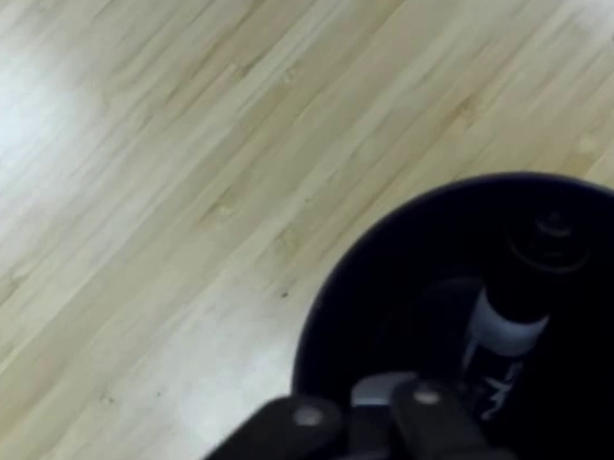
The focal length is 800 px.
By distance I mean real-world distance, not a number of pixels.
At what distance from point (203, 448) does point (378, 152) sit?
11.5cm

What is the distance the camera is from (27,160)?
28.6 cm

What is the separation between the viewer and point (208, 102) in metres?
0.28

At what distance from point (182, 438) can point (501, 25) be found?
0.579ft

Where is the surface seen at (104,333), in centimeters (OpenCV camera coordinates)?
(-6.7, 3.5, 27.5)

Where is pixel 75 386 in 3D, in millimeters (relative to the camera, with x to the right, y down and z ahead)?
(-76, 52, 274)

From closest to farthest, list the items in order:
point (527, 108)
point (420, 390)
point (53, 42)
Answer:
point (420, 390) < point (527, 108) < point (53, 42)

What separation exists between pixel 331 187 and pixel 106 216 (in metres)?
0.08

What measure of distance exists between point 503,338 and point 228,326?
12.2 cm

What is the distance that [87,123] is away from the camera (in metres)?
0.29

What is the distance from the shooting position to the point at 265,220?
27.4 cm

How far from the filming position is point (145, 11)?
0.948 feet

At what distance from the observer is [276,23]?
283mm

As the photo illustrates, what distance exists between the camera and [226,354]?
270 millimetres

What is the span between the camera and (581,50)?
27.1 cm

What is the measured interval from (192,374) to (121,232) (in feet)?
0.17

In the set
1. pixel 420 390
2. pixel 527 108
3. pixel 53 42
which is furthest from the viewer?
pixel 53 42

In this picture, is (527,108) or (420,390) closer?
(420,390)

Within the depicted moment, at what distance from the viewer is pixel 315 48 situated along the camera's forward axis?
0.28 m

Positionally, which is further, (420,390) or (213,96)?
(213,96)

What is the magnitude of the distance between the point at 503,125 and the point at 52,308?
0.16 meters

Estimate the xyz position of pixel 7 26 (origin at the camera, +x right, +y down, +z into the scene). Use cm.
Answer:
(-10.3, -7.0, 29.4)
